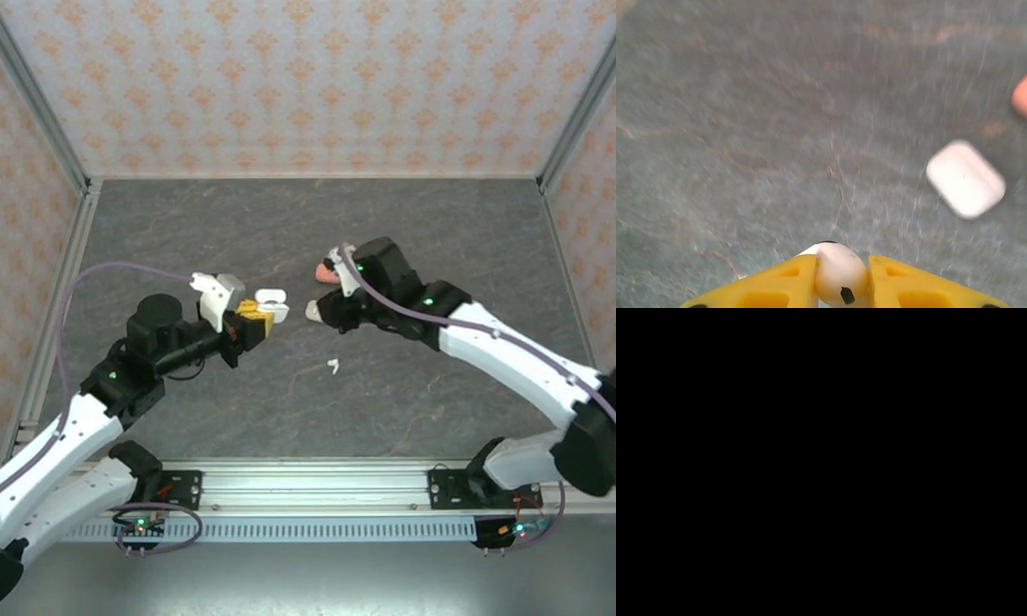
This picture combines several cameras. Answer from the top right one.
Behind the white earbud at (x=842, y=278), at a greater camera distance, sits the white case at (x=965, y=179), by 17 centimeters.
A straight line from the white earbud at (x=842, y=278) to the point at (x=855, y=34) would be 32 centimeters long.
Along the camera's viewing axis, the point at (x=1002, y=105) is 27 centimeters out.
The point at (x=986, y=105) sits 28 centimeters from the camera.
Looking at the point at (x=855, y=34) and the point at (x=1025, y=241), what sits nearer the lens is the point at (x=1025, y=241).
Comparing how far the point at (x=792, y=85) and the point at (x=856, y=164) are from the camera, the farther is the point at (x=792, y=85).
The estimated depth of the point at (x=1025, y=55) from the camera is 28 centimeters.
